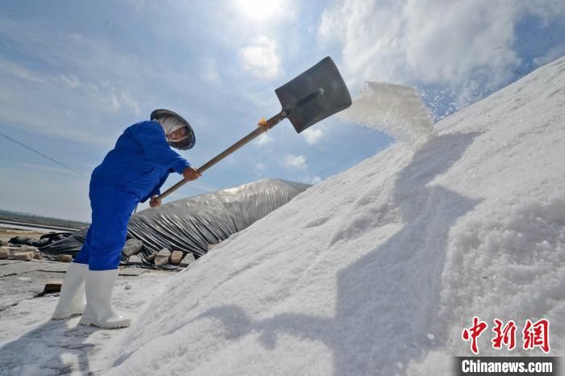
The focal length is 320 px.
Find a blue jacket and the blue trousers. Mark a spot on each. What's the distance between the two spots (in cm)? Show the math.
Blue jacket: at (140, 161), depth ≈ 218.3 cm
Blue trousers: at (106, 227), depth ≈ 202.9 cm
Offset in the image plane ≈ 44.5 cm
Depth offset = 218.3 − 202.9 = 15.4 cm
Total distance = √(offset in the image plane² + depth offset²) = √(44.5² + 15.4²) = 47.1 cm
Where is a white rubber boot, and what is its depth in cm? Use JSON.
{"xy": [72, 292], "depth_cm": 216.4}
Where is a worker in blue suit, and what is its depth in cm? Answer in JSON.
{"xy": [117, 208], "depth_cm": 207.1}
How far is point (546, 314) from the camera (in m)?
0.821
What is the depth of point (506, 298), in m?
0.870
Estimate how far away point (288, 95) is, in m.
2.691
